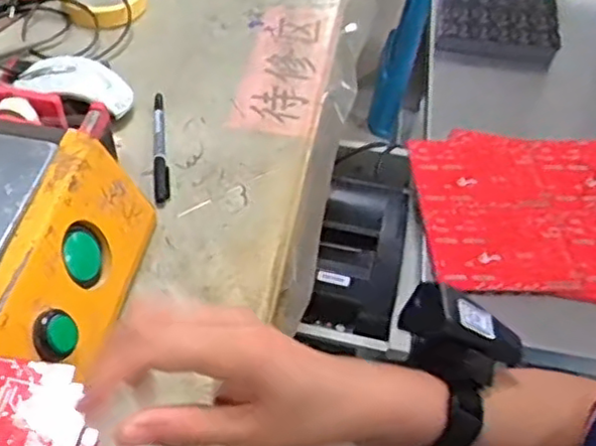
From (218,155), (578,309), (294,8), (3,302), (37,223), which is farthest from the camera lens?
(294,8)

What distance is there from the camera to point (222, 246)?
526 millimetres

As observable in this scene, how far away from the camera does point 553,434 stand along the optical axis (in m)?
0.408

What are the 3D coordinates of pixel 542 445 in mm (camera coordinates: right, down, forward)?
(139, 130, 410)

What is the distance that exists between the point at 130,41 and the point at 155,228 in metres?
0.267

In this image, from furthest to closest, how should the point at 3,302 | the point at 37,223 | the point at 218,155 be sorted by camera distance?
the point at 218,155 > the point at 37,223 > the point at 3,302

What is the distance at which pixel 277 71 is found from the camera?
0.674 metres

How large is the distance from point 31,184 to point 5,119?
3.26 inches

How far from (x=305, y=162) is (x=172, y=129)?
0.127 m

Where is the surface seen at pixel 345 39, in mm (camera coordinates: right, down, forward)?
(43, -182, 699)

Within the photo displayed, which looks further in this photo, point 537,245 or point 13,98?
point 537,245

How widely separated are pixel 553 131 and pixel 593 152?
18.6 cm

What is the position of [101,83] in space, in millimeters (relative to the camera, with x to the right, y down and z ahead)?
(-178, -128, 592)

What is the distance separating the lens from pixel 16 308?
0.382 metres

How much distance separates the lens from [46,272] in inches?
16.16

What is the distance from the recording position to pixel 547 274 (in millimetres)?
677

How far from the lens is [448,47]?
908 mm

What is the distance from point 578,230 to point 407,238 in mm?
161

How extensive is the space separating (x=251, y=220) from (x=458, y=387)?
23.1cm

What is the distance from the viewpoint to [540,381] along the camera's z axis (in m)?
0.423

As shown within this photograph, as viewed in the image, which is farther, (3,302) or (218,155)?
(218,155)

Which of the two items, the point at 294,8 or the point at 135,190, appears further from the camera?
the point at 294,8

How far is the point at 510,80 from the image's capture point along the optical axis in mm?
904
